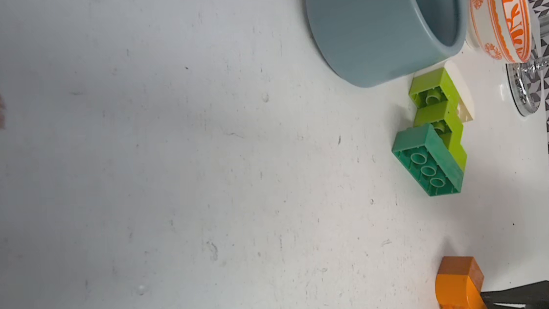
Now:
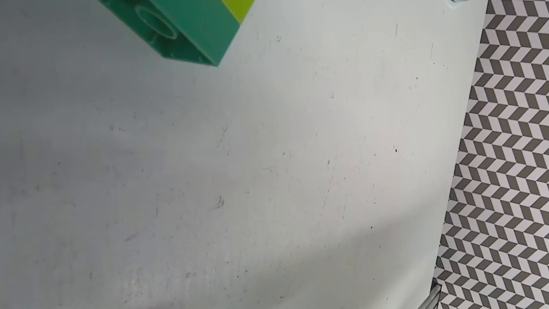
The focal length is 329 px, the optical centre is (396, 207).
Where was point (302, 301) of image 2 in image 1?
out of view
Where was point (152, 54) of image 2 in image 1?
[426, 197]
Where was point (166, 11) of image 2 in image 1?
[449, 175]
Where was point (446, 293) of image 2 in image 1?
out of view
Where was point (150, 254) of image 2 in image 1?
[432, 290]
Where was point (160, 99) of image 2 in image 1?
[428, 213]
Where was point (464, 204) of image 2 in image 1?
out of view
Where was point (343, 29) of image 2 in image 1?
[476, 157]
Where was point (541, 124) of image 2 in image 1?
out of view
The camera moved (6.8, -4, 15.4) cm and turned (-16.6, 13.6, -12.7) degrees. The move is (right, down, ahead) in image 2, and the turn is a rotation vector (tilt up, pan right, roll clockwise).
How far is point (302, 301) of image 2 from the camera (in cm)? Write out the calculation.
Match in image 1: out of view, so can't triangulate
Depth by eye ≈ 27.8 cm
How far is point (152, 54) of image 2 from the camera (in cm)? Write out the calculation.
Match in image 1: (426, 197)
Lens distortion: small, but non-square pixels can throw off triangulation
Depth by eye ≈ 13.3 cm
